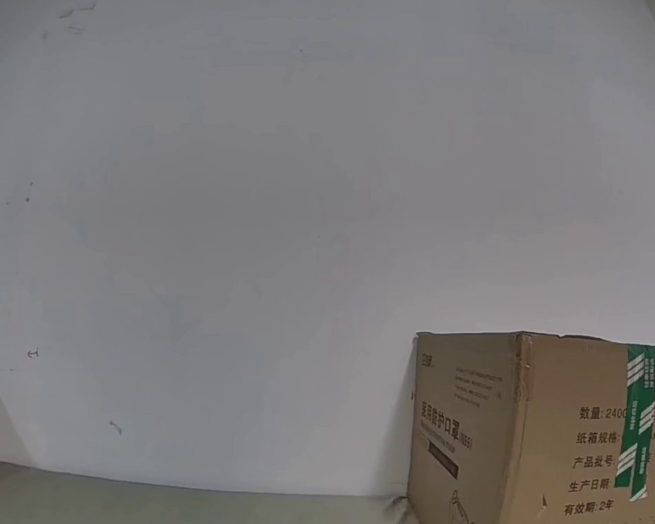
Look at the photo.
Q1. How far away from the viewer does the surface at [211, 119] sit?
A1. About 1.233m.

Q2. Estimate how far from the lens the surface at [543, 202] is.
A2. About 1.226m.

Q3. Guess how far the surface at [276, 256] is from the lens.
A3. About 1.152m.

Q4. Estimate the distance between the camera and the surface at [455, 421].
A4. About 0.739m.

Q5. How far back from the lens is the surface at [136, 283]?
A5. About 1.123m.

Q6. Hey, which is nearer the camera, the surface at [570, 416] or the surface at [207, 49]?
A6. The surface at [570, 416].

